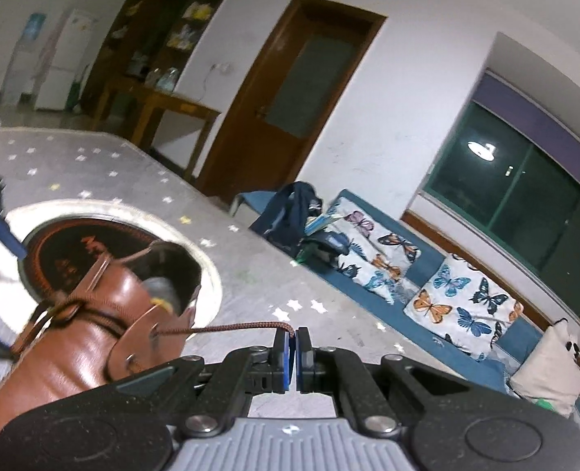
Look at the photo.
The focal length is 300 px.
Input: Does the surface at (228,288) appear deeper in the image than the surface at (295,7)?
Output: no
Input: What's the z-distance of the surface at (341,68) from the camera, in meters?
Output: 2.192 m
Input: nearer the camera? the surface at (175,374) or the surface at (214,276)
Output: the surface at (175,374)
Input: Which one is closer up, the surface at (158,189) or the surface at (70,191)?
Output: the surface at (70,191)
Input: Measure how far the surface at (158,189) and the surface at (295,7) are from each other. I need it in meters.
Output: 2.398 m
